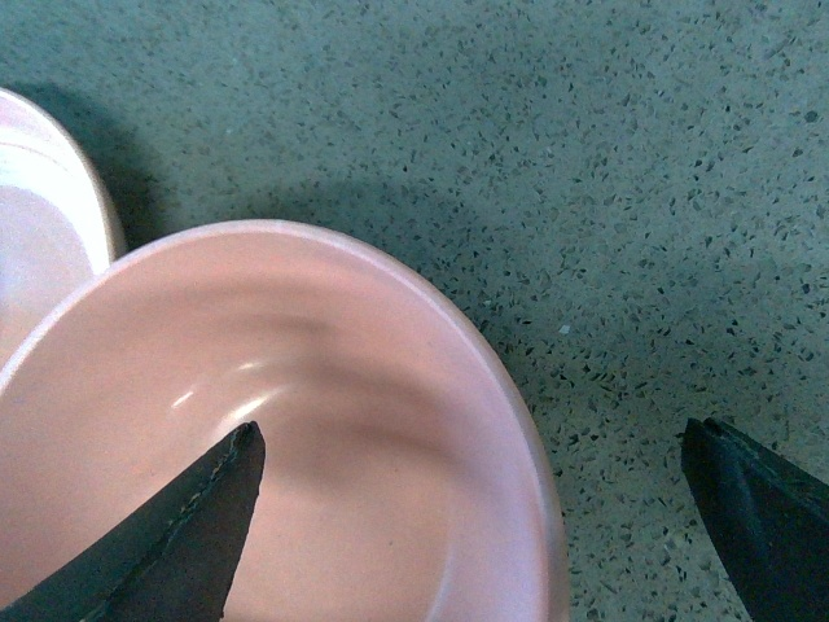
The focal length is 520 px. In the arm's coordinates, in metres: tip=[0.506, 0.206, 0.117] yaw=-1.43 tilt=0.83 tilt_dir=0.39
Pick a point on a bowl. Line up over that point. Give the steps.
Bowl: pixel (407, 506)
Going straight down, the gripper lands at: (487, 443)
Offset right in the image ≈ -0.021 m
Offset up in the image ≈ -0.017 m
Image right, in the arm's axes = (cos(yaw), sin(yaw)) = (cos(-1.43), sin(-1.43)) = (0.140, -0.990)
Image up, in the arm's axes = (-sin(yaw), cos(yaw)) = (0.990, 0.140)
Move = offset right × image right + offset up × image up = -0.021 × (0.140, -0.990) + (-0.017) × (0.990, 0.140) = (-0.020, 0.018) m
Goal = tip + move = (0.506, 0.206) + (-0.020, 0.018) = (0.486, 0.224) m
Length of the move = √((-0.020)² + 0.018²) = 0.027 m
Lined up already (within 0.02 m)? 0.027 ≥ 0.02, so no
